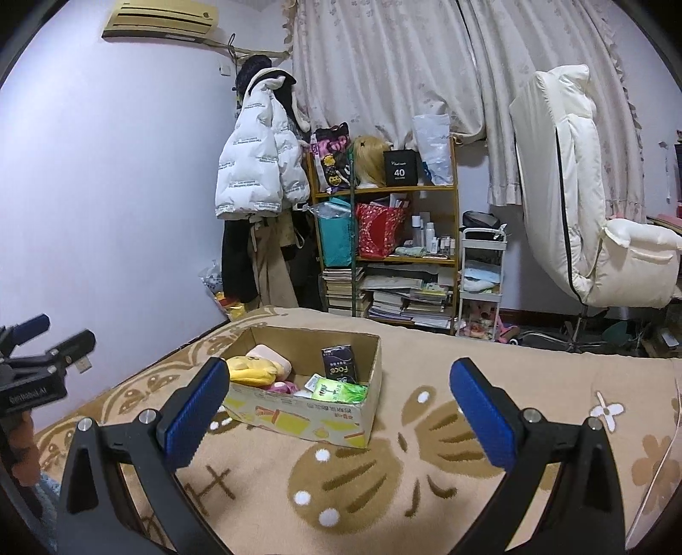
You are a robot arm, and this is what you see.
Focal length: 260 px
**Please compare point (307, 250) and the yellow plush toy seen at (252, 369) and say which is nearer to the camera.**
The yellow plush toy seen at (252, 369).

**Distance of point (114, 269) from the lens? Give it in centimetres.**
Approx. 92.0 centimetres.

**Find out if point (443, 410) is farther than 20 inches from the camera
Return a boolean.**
False

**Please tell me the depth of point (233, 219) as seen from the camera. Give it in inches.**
Approx. 42.2 inches.

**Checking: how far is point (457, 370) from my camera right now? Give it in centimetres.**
Approx. 10.0 centimetres.

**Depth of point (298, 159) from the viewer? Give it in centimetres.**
Approx. 113.0 centimetres.

